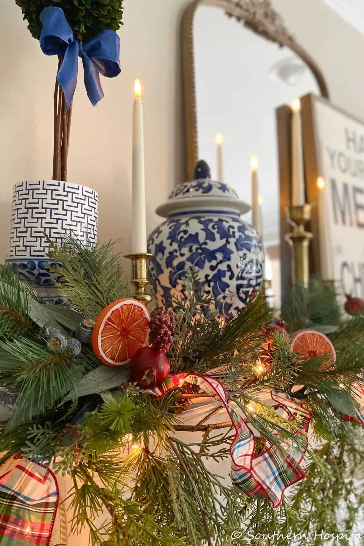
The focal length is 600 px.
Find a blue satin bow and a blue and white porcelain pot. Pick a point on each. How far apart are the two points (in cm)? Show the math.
Blue satin bow: at (71, 52), depth ≈ 86.9 cm
Blue and white porcelain pot: at (206, 245), depth ≈ 95.9 cm
Difference in the image plane ≈ 33.9 cm
Depth difference = 95.9 - 86.9 = 9.0 cm
Straight-line distance = sqrt(difference in the image plane^2 + depth difference^2) = sqrt(33.9^2 + 9.0^2) = 35.1 cm
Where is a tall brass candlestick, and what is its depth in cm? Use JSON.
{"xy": [299, 243], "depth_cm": 139.4}
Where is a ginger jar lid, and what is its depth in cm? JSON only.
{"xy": [203, 196], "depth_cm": 101.0}
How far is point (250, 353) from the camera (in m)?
0.778
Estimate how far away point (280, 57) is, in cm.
154.1
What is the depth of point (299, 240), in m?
1.394
